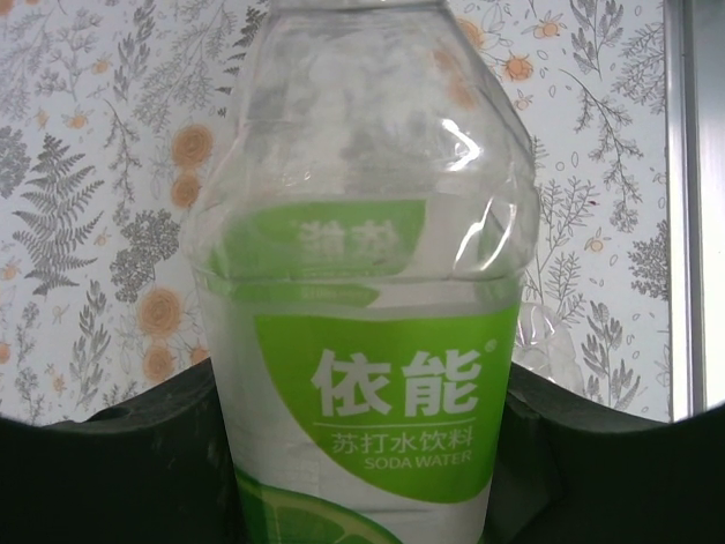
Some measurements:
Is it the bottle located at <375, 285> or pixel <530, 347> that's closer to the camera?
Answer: The bottle located at <375, 285>.
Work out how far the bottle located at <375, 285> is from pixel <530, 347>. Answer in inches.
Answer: 10.8 inches.
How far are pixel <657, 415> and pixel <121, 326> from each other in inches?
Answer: 16.0 inches.
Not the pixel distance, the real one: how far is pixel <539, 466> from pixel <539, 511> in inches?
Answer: 0.3 inches.
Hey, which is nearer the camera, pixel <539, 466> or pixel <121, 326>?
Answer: Pixel <539, 466>.
